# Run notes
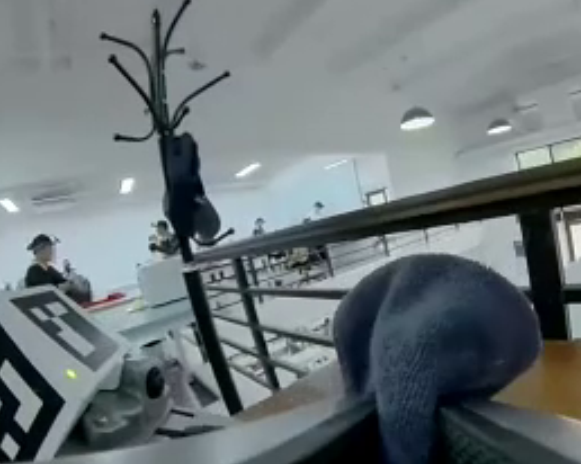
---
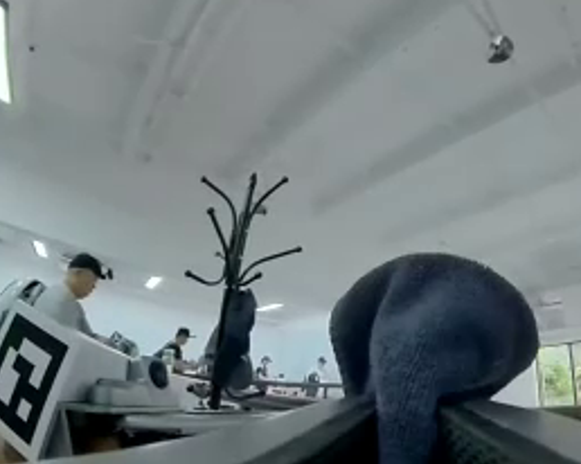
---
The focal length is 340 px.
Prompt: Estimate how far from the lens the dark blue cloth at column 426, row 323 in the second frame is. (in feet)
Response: 0.3 ft

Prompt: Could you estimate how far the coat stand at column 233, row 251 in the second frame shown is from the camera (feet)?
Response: 4.4 ft

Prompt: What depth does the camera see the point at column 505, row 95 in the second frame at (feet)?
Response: 10.6 ft

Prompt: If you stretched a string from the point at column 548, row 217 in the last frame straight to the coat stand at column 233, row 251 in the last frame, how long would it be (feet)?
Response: 17.9 ft

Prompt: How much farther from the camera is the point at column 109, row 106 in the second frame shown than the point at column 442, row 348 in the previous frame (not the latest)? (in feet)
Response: 14.0 ft

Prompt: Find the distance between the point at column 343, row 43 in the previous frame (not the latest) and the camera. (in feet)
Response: 16.9 ft

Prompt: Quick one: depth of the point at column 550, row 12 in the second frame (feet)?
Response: 7.5 ft

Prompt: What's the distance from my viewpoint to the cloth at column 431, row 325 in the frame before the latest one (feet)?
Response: 0.3 ft

